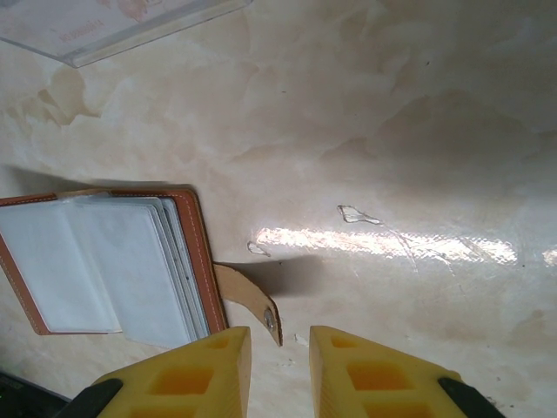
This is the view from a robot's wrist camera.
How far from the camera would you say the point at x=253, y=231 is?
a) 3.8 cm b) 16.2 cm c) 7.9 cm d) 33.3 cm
b
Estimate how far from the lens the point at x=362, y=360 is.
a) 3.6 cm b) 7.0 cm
b
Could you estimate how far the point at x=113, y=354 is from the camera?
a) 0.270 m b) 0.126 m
a
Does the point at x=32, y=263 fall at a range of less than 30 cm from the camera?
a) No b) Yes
b
